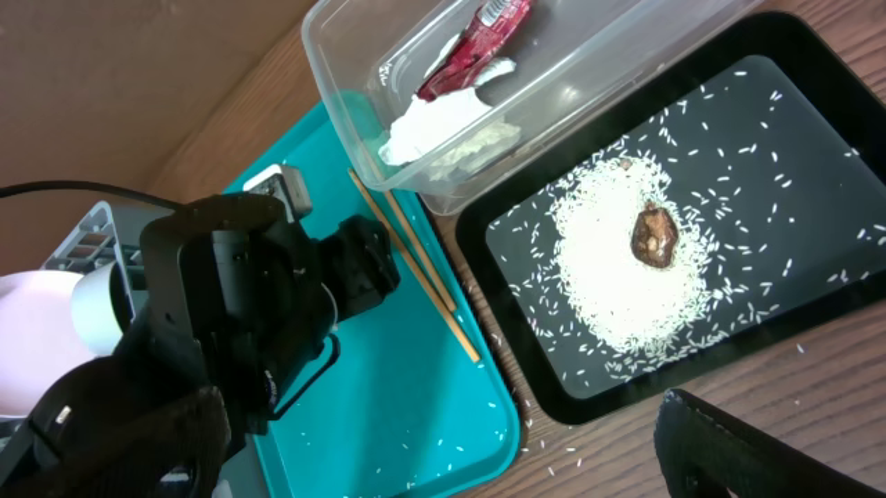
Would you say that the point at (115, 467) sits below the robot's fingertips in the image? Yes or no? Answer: yes
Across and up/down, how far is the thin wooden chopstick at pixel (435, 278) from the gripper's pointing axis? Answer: left 6 millimetres and down 128 millimetres
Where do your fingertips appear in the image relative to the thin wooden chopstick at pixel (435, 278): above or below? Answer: below
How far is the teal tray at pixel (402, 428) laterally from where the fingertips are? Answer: left 37 millimetres
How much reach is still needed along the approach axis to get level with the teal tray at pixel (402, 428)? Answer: 242 millimetres
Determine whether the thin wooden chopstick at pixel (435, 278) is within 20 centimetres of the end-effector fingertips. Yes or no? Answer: no
